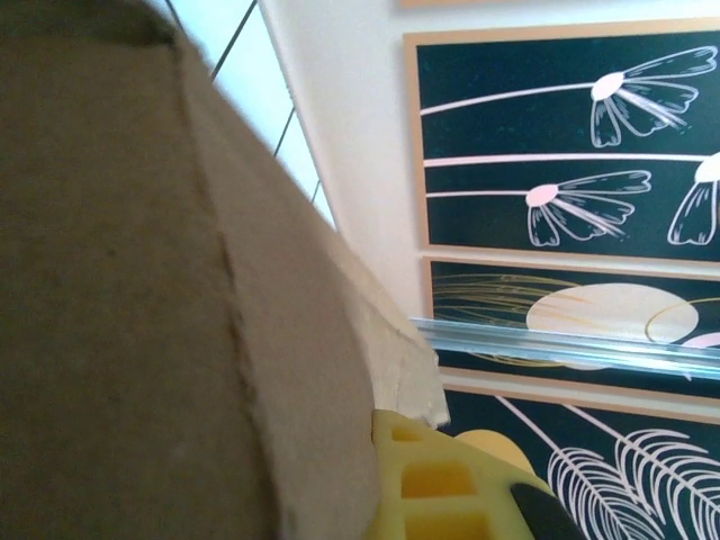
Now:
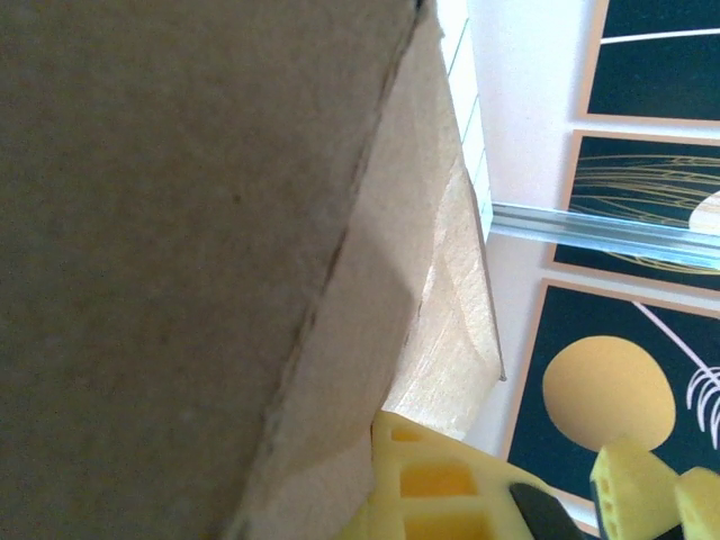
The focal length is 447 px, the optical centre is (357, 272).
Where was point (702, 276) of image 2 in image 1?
[545, 368]
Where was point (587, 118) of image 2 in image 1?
[430, 248]
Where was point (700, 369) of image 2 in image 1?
[554, 451]
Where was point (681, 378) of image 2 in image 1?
[541, 461]
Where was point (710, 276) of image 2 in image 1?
[550, 367]
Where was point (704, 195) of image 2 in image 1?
[530, 303]
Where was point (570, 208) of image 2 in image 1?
[436, 317]
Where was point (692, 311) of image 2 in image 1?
[542, 399]
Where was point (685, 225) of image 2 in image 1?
[525, 326]
